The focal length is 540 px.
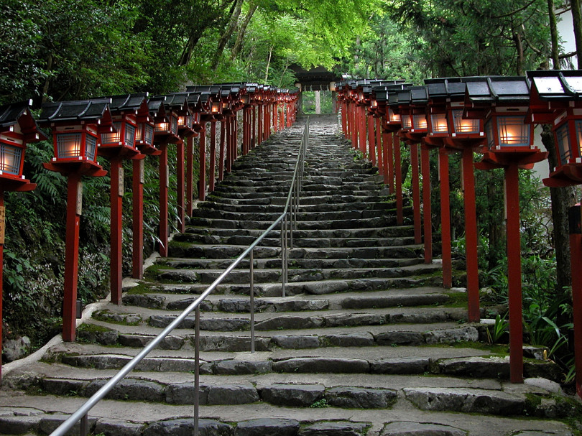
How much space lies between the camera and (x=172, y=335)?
626cm

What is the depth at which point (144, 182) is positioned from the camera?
367 inches

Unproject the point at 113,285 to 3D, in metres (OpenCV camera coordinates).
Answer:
(-2.36, 0.90, 7.12)

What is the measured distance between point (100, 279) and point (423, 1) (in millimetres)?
8133

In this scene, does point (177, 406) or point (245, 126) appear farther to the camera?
point (245, 126)

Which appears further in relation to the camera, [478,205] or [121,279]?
[478,205]

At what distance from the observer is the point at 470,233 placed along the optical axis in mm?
6072

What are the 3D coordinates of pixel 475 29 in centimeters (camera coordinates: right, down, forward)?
(305, -312, 888)

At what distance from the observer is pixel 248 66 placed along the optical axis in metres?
27.0

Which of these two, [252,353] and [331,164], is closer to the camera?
[252,353]

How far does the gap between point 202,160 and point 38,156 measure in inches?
185

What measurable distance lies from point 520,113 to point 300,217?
20.4ft

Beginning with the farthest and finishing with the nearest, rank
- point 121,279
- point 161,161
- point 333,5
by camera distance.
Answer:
point 333,5
point 161,161
point 121,279

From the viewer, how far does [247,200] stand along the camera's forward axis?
12.1m

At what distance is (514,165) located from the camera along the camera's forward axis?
506cm

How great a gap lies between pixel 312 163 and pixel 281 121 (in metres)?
12.3

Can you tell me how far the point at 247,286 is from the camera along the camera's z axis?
7.68 m

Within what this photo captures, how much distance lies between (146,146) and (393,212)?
5.20 metres

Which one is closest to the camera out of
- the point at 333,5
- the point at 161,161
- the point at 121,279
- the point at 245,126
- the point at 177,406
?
the point at 177,406

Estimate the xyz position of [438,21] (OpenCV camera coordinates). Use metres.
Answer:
(2.85, -3.78, 10.35)

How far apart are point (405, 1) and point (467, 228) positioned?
655cm

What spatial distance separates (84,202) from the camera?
8.02 metres

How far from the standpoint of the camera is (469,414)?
4.44 metres
